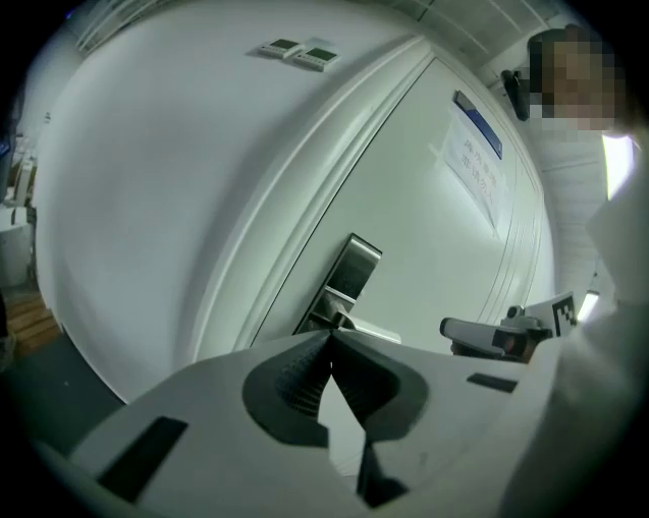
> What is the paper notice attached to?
The paper notice is on the pale door.
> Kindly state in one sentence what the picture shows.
The picture shows a gripper positioned in front of the metal handle of a closed, pale door.
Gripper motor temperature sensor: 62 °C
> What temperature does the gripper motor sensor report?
The gripper motor sensor reports a temperature of 62 °C.
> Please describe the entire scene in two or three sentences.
A pale door with a metal handle stands in a white wall, viewed through a wide-angle lens with a dark-jawed gripper in the foreground. A paper notice and a dark blue sign are fixed to the door, and two small devices are mounted on the wall nearby. At the upper right, a person with a pixelated face is partly visible beneath a ceiling with bright lights.
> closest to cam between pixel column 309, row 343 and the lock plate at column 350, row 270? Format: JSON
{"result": "pixel column 309, row 343"}
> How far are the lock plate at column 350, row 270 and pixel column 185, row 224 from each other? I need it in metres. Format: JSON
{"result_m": 0.309}
